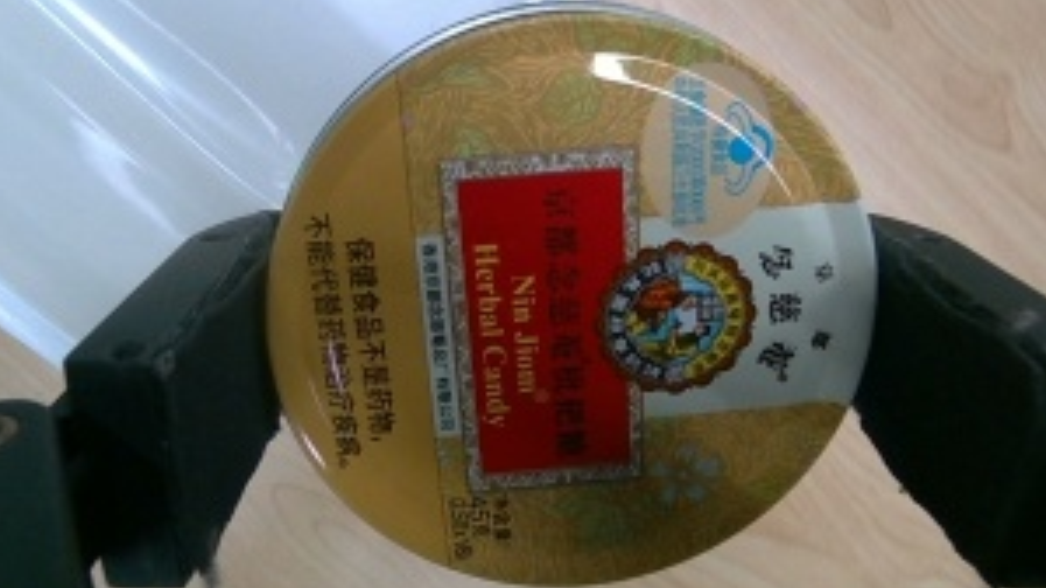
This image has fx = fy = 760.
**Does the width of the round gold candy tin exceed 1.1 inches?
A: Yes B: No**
A

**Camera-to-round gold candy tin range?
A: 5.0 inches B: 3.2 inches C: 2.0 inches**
B

